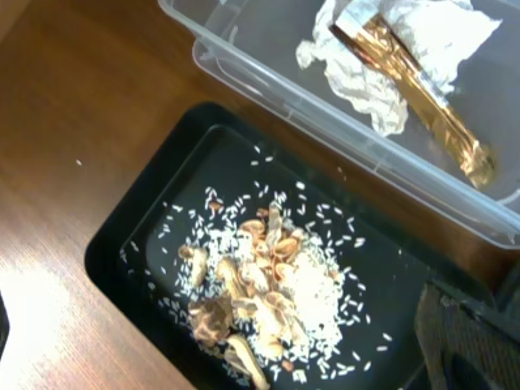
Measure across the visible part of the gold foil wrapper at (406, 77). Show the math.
True size ~ 14.6 cm
Edges: (359, 26), (494, 173)
Size in the image = sqrt((494 - 359)**2 + (173 - 26)**2) = 200 px
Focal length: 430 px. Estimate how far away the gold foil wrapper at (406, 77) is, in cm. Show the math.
Distance from the camera = focal length * true size / size in the image = 430 * 14.6 / 200 = 31.4 cm
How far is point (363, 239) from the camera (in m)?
0.34
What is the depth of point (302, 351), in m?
0.33
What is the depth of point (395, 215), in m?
0.34
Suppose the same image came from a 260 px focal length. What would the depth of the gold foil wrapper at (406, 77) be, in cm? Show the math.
Distance from the camera = focal length * true size / size in the image = 260 * 14.6 / 200 = 19.0 cm
